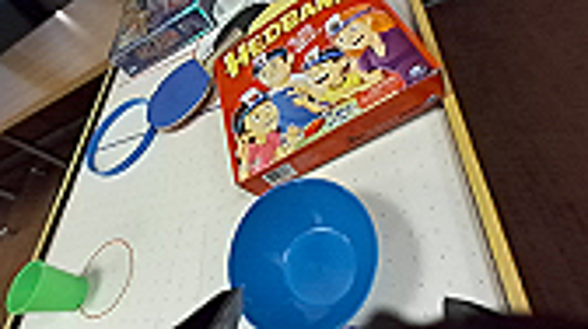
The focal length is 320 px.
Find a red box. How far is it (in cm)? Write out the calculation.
Position in the image: (330, 78)
Edge pixels: (224, 125), (412, 31)
Size in the image = √((412 - 224)² + (125 - 31)²) = 210 px
True size ≈ 27.5 cm
Distance from the camera = focal length · true size / size in the image = 320 · 27.5 / 210 = 41.9 cm
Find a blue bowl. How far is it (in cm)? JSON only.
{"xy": [302, 260], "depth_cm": 36.7}
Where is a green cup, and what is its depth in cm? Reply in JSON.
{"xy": [47, 288], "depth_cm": 46.3}
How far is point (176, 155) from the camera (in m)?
0.581
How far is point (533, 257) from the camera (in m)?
0.886
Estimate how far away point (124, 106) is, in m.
0.762
